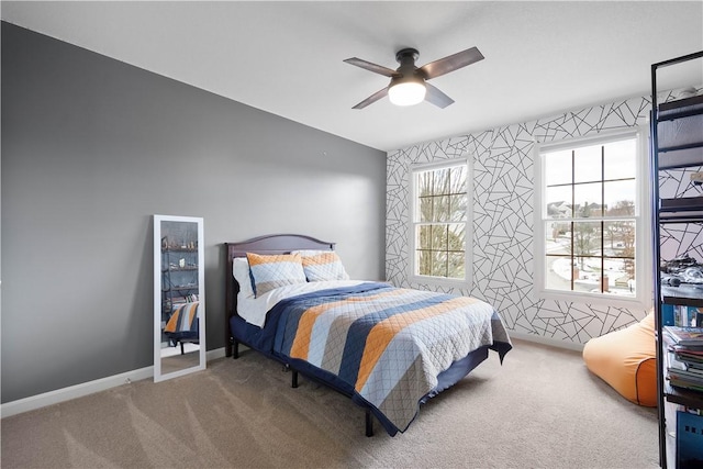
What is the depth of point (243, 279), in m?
3.096
